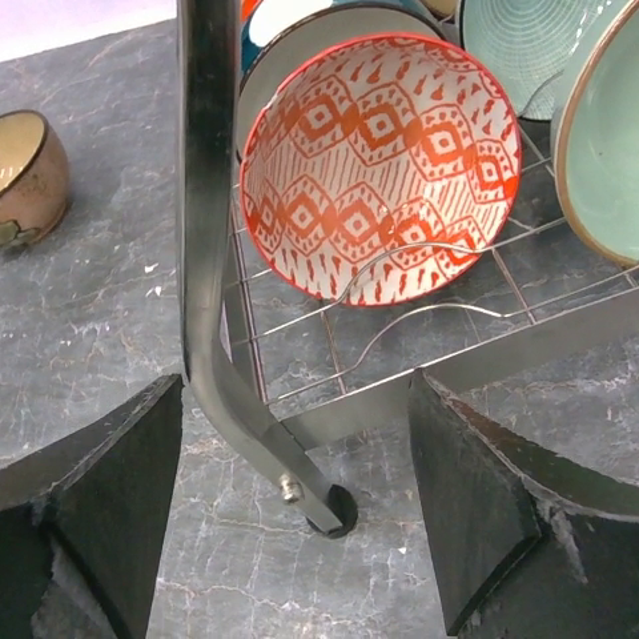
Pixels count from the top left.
[INFO] range to the red patterned bowl at (384, 149): 10.8 inches.
[INFO] the red patterned bowl at (384, 149) width estimate: 4.5 inches.
